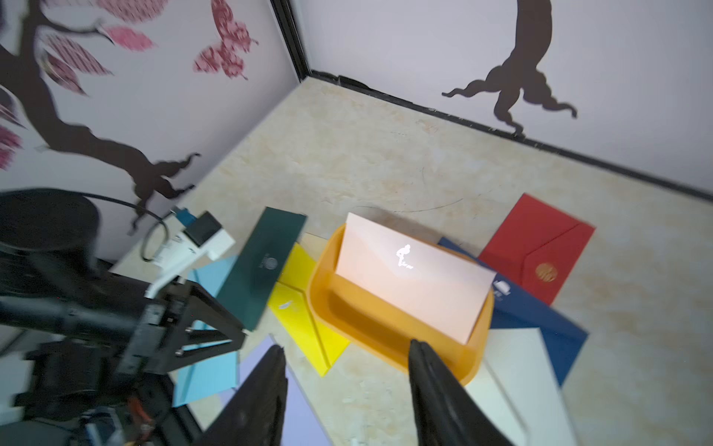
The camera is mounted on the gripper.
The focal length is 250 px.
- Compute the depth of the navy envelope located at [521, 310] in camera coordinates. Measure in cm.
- About 36.5 centimetres
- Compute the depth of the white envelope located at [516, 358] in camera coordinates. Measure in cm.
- About 34.1 centimetres
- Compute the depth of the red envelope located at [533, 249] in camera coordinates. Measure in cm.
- About 40.4 centimetres
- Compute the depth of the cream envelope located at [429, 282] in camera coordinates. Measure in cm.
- About 35.2 centimetres
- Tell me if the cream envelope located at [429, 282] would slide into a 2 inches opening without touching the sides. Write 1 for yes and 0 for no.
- 0
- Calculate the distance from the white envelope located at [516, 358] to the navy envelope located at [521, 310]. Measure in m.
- About 0.062 metres
